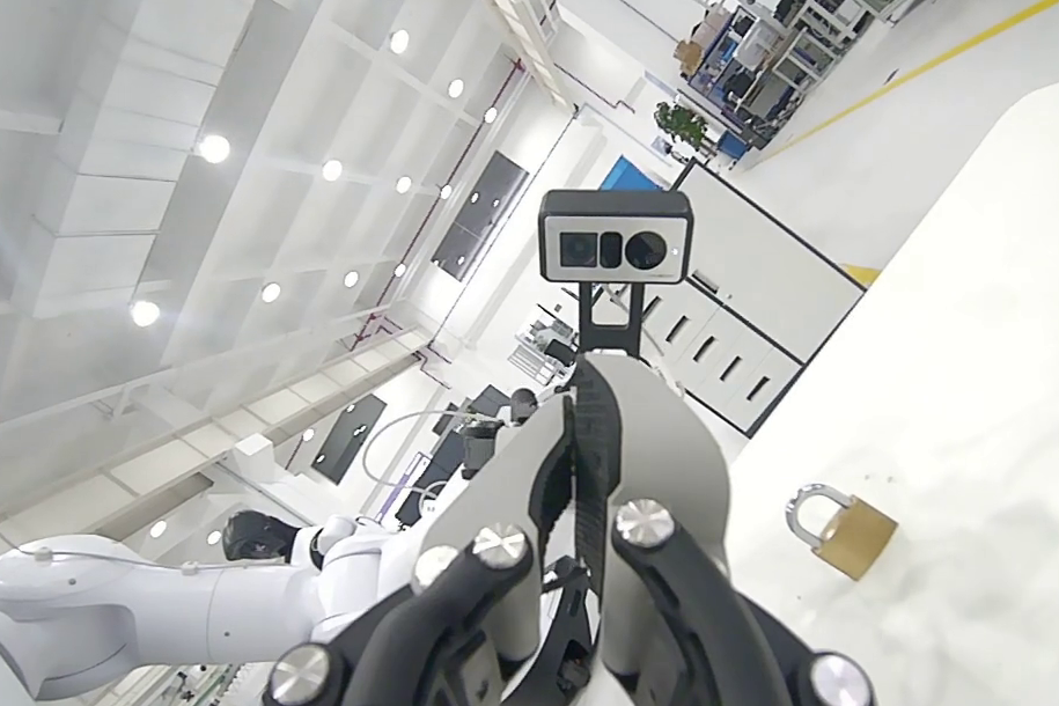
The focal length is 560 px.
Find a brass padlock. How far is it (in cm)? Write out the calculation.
Location: (855, 534)
Endpoints: (818, 554), (855, 497)
Span in pixels = sqrt((855 - 818)**2 + (554 - 497)**2) = 68 px
Real span ~ 4.2 cm
Depth = focal length * real span / span in pixels = 560 * 4.2 / 68 = 34.6 cm
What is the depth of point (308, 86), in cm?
444.2
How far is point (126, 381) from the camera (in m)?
4.480
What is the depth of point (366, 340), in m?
7.321
